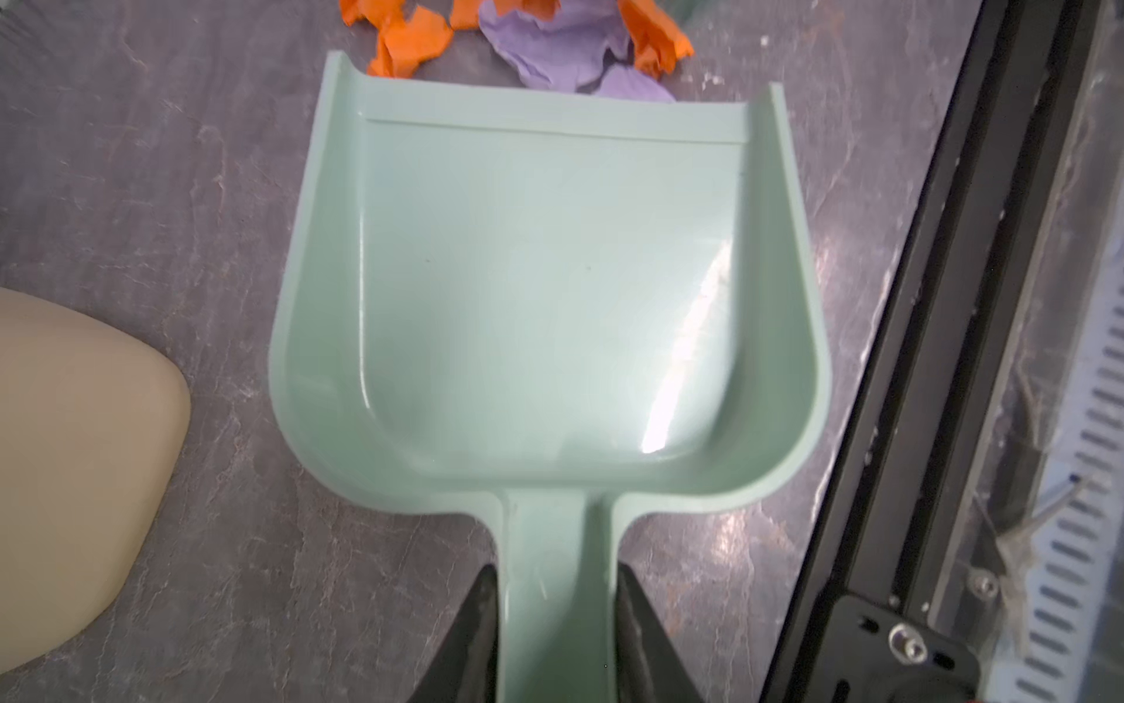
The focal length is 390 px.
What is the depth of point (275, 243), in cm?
26.9
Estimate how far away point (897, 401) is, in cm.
21.6
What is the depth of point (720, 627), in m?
0.211
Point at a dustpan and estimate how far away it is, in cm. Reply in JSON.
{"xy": [548, 347], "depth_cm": 12.4}
